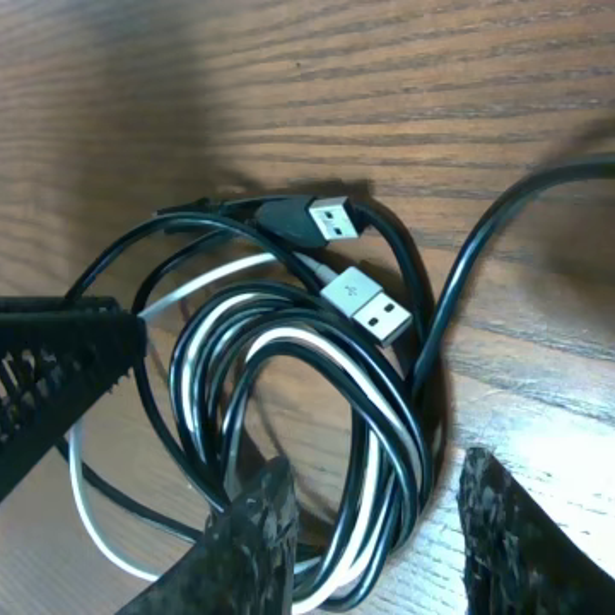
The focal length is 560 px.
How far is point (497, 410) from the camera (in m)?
0.144
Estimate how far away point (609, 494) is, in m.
0.129
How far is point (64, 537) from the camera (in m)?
0.295
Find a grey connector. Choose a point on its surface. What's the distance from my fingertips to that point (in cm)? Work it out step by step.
Where the fingertips would meet: pixel (362, 508), depth ≈ 9.5 cm
Grey connector: pixel (352, 292), depth ≈ 15.8 cm
Ahead = object depth − fingertip depth = 15.8 − 9.5 = 6.3 cm
Right of the fingertips ≈ -0.3 cm
Down from the fingertips ≈ -3.8 cm
Distance = √(ahead² + right² + down²) = √(6.3² + (-0.3)² + (-3.8)²) = 7.4 cm
